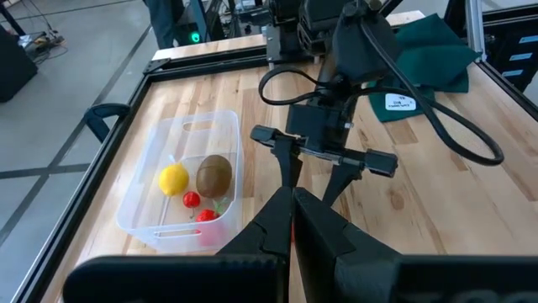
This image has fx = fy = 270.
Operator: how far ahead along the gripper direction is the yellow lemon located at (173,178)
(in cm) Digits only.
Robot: 28.8
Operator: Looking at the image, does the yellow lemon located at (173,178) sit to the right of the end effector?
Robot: no
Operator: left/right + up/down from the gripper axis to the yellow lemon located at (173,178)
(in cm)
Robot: left by 16.3, then down by 12.5
